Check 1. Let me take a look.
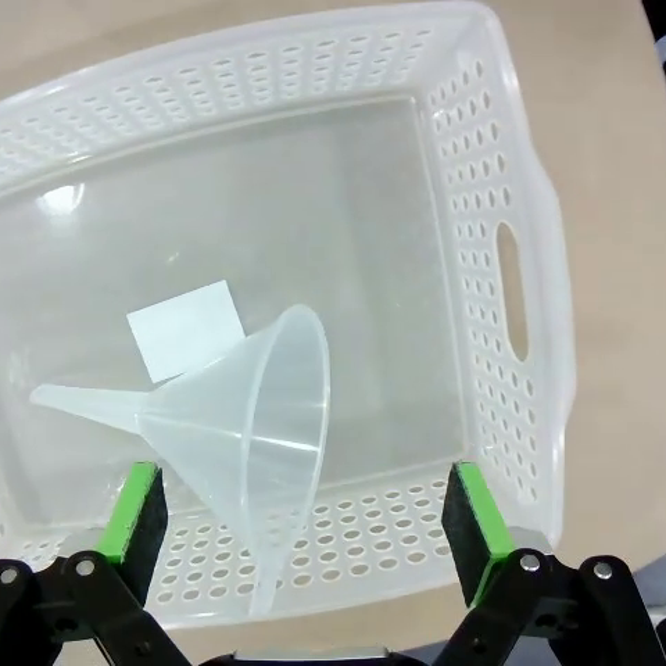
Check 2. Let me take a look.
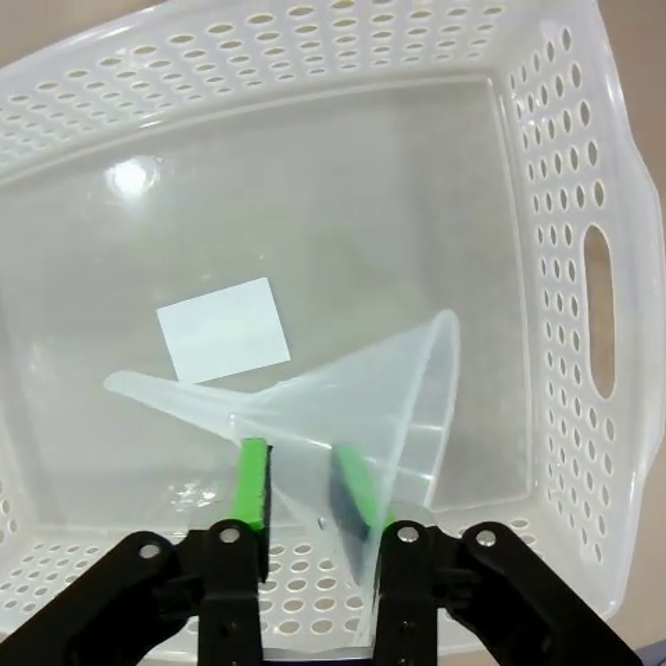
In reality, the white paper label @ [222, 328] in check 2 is 3.6 centimeters wide.
